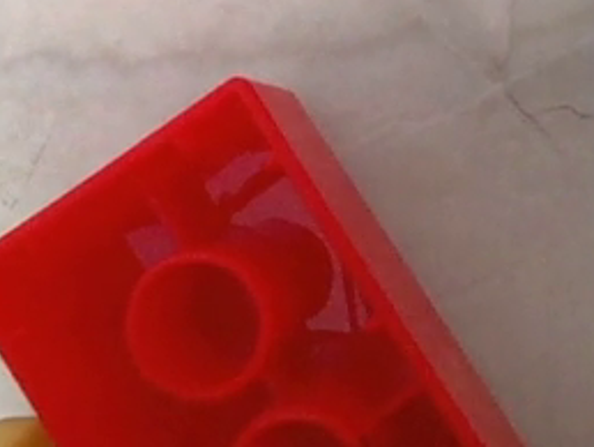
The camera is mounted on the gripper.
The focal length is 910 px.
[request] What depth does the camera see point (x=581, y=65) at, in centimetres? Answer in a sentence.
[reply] Looking through the camera, point (x=581, y=65) is about 9.3 cm away.
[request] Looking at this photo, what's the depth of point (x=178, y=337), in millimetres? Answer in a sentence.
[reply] Point (x=178, y=337) lies at roughly 81 mm from the camera.
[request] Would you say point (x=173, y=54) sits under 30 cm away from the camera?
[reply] yes
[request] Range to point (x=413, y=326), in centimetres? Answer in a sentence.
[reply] Looking through the camera, point (x=413, y=326) is about 7.9 cm away.
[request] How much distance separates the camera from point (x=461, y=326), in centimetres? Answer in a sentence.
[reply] Point (x=461, y=326) lies at roughly 9.8 cm from the camera.
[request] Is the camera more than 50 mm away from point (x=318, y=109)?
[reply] yes
